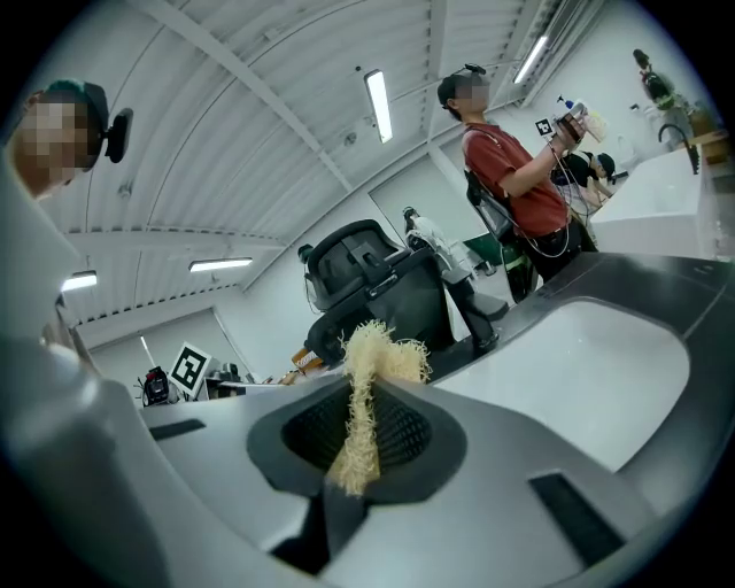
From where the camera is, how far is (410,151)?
287.4 cm

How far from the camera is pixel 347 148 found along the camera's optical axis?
2.259m

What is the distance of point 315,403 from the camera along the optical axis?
72 millimetres

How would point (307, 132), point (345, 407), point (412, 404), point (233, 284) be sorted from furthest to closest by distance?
point (233, 284) → point (307, 132) → point (345, 407) → point (412, 404)

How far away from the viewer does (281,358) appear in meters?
4.013

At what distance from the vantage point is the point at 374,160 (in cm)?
293.2

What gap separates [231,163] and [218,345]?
3.757 metres

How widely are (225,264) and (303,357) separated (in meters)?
2.437

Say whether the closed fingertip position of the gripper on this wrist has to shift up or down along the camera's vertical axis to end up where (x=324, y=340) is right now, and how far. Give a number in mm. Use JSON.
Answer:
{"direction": "down", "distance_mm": 87}

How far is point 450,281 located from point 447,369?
0.204 m

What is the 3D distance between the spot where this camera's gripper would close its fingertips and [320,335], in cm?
37.9

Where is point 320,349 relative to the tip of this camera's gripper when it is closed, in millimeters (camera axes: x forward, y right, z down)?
(365, -118, 116)

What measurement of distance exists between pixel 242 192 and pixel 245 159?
53.7cm

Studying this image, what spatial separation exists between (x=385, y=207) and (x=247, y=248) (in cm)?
296.1

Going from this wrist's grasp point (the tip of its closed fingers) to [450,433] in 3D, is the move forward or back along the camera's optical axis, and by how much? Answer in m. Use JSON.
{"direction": "back", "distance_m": 0.058}

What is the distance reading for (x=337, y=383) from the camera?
0.312 ft

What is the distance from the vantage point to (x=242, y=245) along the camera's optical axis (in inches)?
104.10

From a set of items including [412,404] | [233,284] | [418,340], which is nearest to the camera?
[412,404]

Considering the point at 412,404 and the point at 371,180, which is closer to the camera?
the point at 412,404

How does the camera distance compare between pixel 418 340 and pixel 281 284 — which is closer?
pixel 418 340

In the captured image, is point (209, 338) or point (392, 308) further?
point (209, 338)

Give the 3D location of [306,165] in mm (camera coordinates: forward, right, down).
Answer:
(2158, -865, -1830)

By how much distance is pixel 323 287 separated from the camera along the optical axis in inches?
20.05

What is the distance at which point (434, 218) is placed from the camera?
3311 millimetres

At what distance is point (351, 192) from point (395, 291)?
3.474 m

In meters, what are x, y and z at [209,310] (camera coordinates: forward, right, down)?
(3.297, -3.695, 0.484)

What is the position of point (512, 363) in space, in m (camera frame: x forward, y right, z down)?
(0.255, 0.279, 0.138)
